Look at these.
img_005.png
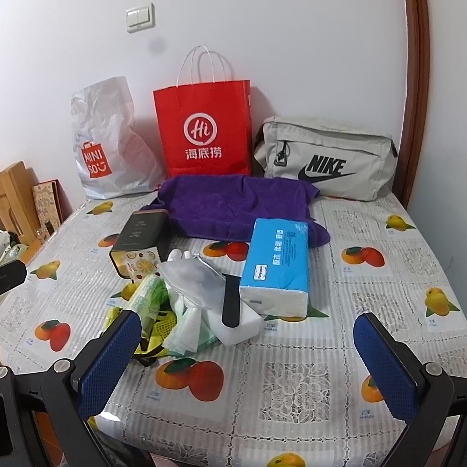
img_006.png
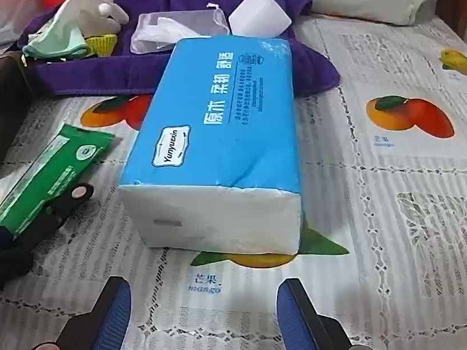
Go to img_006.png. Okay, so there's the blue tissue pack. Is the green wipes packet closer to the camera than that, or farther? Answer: farther
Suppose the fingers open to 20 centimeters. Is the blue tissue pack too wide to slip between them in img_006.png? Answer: no
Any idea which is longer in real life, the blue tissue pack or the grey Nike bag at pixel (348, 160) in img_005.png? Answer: grey Nike bag
